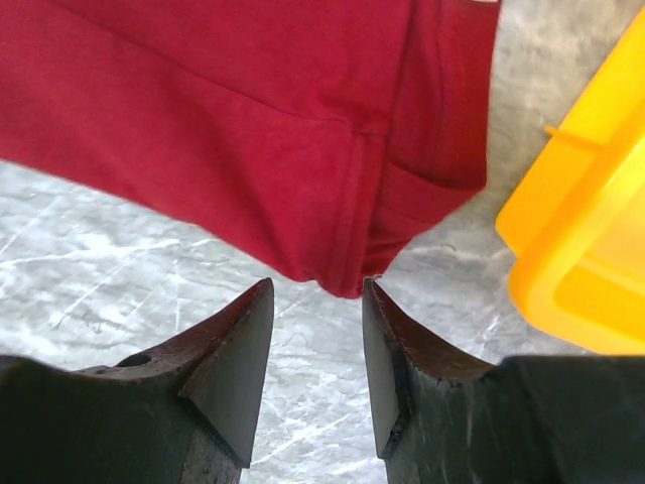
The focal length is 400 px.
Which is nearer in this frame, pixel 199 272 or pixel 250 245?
pixel 250 245

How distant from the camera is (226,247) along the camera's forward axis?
194 mm

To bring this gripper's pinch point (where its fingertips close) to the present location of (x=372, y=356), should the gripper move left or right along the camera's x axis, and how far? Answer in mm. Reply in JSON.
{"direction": "right", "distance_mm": 17}

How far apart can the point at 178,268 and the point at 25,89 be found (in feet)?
0.313

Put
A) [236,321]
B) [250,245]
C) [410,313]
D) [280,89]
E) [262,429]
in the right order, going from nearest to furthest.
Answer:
[236,321]
[280,89]
[250,245]
[410,313]
[262,429]

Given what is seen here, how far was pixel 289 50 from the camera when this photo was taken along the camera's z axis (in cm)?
14.8

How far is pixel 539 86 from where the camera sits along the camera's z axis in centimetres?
16.6

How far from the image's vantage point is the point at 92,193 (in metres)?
0.179

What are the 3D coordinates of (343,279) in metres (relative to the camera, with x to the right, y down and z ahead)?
(0.006, 0.018, 0.178)

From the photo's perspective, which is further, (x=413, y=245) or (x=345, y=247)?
(x=413, y=245)

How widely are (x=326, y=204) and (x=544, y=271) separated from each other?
86 mm

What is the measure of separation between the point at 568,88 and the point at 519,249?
72mm

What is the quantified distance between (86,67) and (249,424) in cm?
13.5

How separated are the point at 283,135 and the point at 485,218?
104 mm

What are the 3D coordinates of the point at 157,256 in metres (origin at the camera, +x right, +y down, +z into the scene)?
(-0.085, 0.008, 0.194)

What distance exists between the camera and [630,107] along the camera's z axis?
129 mm

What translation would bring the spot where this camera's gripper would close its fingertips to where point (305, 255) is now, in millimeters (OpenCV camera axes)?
(-5, -12, 26)

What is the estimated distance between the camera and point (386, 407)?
85 mm

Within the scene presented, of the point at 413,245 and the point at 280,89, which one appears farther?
the point at 413,245

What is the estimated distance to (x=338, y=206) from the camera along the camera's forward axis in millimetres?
167

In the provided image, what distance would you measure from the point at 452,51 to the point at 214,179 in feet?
0.348

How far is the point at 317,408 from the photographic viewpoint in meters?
0.245

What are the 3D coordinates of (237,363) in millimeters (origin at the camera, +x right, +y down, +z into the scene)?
(-22, 30, 95)

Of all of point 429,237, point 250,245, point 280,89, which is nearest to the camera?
point 280,89

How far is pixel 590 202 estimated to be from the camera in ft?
0.401

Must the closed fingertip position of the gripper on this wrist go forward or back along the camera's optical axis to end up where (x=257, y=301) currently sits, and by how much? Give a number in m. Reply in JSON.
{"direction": "back", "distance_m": 0.030}

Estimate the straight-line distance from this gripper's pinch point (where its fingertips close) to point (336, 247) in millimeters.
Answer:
28
